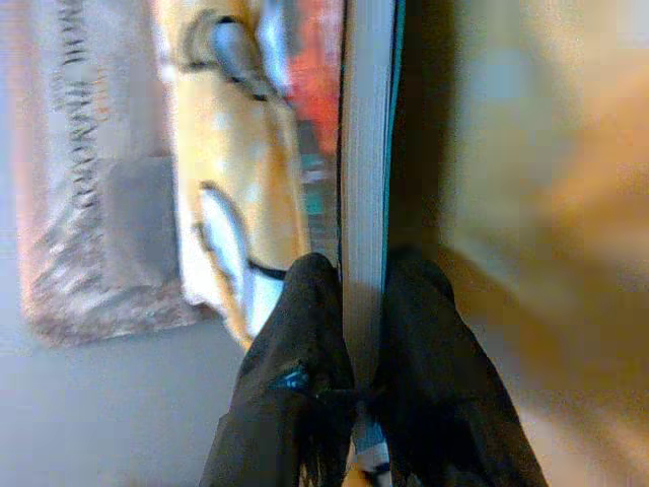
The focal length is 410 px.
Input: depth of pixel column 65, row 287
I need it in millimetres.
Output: 817
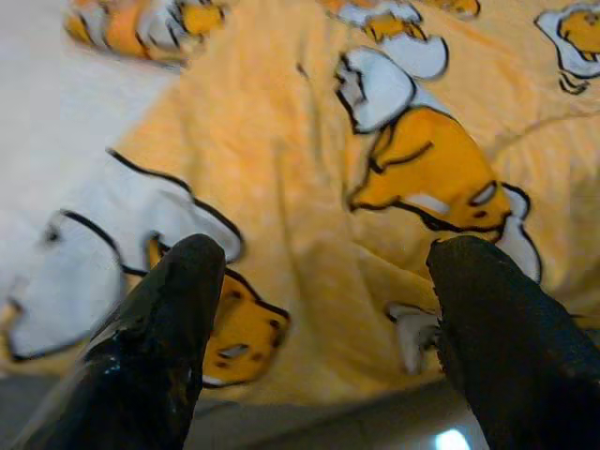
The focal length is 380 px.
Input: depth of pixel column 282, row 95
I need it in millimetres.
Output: 393
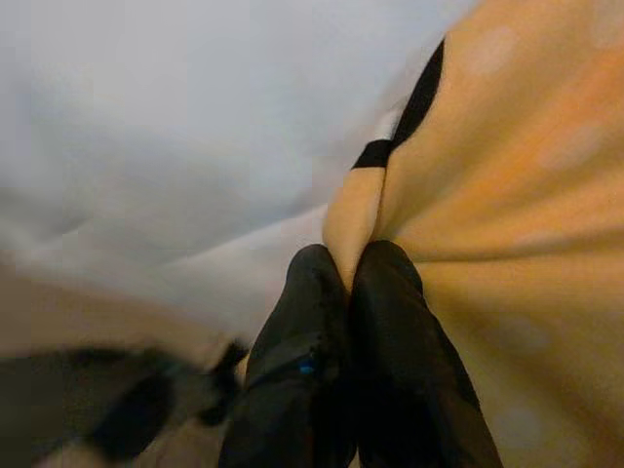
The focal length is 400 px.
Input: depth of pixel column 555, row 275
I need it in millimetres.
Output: 82
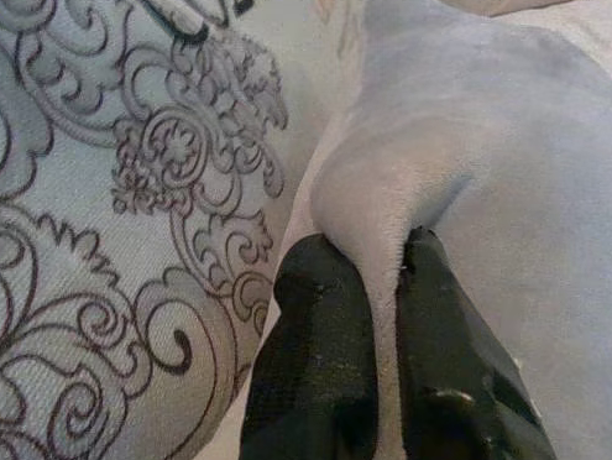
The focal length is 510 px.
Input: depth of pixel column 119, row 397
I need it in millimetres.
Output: 124
